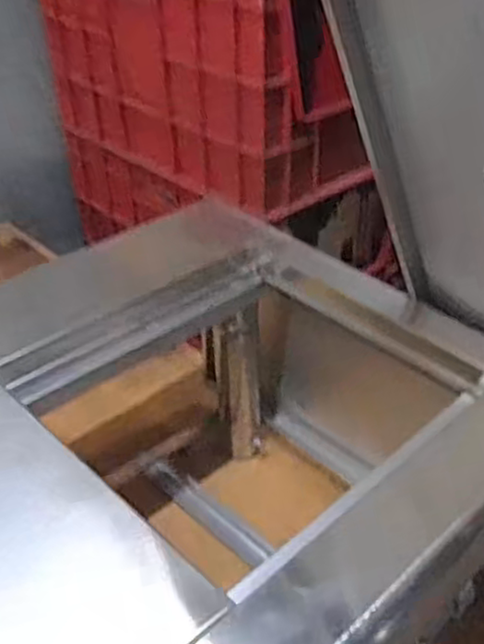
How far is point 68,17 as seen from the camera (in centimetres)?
116.3

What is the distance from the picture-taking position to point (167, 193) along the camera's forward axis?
1.193m

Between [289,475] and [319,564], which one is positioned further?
[289,475]

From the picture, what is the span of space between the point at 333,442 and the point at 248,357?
15.5 centimetres

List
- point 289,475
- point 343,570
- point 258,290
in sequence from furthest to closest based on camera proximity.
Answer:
point 289,475 → point 258,290 → point 343,570

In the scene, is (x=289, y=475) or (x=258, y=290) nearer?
(x=258, y=290)

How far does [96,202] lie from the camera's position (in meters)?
1.369

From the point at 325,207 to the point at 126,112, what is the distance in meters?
0.358

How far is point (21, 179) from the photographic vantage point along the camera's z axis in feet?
4.657

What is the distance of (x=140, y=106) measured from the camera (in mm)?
1125

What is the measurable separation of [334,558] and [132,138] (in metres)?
0.789

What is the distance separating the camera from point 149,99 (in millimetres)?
1106

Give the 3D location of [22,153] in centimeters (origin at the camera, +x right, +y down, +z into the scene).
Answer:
(-41.8, -32.1, 140.8)

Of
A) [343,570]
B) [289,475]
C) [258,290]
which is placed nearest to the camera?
[343,570]

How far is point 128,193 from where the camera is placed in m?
1.275

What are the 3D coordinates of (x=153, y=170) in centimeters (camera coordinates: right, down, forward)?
(-14.3, -24.7, 118.8)

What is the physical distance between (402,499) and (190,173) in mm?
646

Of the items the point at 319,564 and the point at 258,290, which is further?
the point at 258,290

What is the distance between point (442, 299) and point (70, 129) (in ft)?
2.936

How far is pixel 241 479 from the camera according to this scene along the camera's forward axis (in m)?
0.863

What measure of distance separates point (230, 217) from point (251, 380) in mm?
193

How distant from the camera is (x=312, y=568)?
66.2 cm

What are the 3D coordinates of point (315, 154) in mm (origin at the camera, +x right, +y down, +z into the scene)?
(107, -237, 1009)
